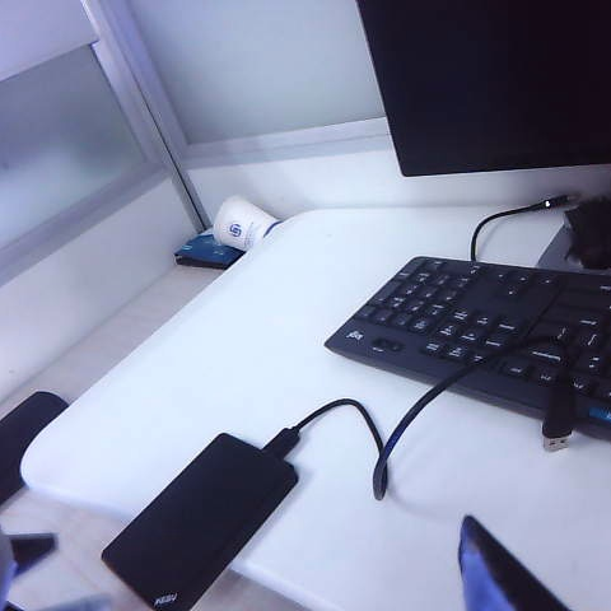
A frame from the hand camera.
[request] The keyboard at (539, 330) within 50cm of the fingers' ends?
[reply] yes
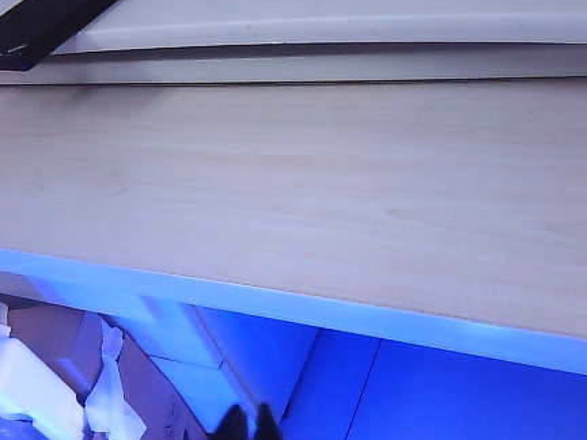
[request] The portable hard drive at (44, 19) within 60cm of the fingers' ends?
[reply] yes
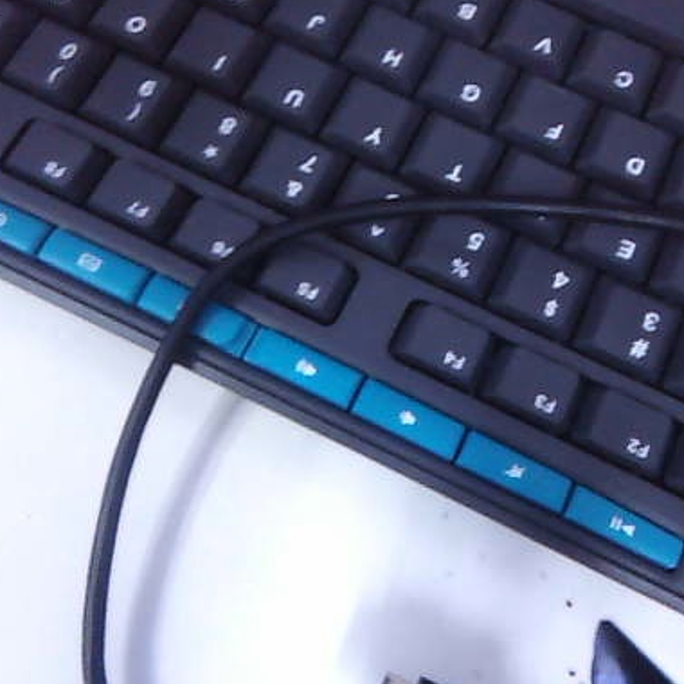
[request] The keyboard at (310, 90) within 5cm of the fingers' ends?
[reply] no
